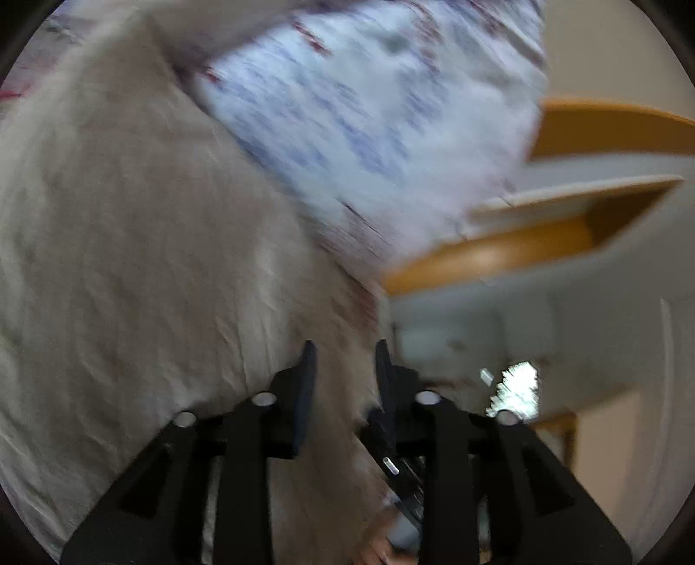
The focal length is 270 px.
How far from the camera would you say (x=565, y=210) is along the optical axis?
126.6 cm

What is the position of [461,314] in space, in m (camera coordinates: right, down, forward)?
(1.565, 0.413, 3.345)

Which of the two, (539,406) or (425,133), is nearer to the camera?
(425,133)

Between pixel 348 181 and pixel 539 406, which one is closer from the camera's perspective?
pixel 348 181

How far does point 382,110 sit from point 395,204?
0.335 ft

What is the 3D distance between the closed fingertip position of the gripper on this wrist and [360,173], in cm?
14.6

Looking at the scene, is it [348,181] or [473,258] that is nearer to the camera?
[348,181]

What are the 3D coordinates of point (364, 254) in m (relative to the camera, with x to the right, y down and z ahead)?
(0.022, -0.034, 0.309)

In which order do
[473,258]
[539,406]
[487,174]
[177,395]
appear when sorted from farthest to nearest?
[539,406], [473,258], [487,174], [177,395]

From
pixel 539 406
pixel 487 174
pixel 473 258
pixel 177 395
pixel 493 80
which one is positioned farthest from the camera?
pixel 539 406

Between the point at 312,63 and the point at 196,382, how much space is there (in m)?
0.180

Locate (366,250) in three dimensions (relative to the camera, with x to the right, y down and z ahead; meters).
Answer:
(0.024, -0.038, 0.302)

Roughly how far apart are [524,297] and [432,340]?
1.412 meters

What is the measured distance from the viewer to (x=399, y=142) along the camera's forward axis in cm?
19.5

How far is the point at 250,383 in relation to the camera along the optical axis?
10.8 cm

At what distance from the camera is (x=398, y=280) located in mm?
1715

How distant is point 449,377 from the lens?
10.946 ft

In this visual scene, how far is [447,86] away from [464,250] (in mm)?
1558

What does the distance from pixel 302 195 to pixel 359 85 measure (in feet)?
0.322

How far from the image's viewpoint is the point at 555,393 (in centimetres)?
251.5

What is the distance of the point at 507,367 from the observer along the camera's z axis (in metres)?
2.956

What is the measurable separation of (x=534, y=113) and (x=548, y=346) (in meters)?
3.600

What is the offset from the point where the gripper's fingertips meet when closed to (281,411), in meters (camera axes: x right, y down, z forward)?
(-0.020, 0.006, -0.054)

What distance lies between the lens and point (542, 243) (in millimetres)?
1368

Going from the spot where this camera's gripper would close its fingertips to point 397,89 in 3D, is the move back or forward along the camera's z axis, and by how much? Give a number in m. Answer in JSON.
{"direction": "forward", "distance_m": 0.025}

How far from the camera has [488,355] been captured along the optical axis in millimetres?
3113

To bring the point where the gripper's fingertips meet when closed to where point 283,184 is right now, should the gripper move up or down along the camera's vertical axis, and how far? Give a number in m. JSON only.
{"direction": "up", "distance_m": 0.111}
